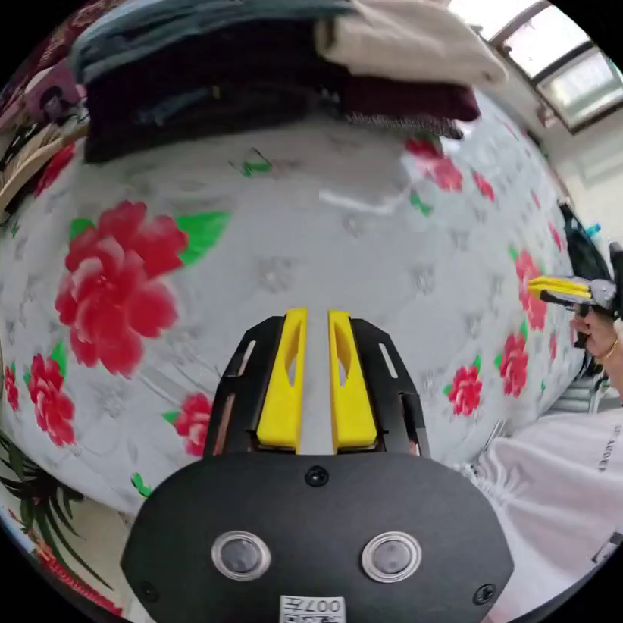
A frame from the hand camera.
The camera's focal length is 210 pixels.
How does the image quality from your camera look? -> The view is bright but somewhat soft, with strong fisheye distortion and dark corners.
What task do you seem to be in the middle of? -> Probably folding or stacking clothes
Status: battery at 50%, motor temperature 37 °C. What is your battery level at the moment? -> My battery is at 50%.
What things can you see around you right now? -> I can see a floral-patterned covering, a pile of folded fabric, a gripper with yellow fingertips, another yellow-tipped gripper held in a hand, pale clothing with a drawstring, a window and some green leaves.
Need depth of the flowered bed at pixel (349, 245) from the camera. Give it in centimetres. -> 24.0 centimeters
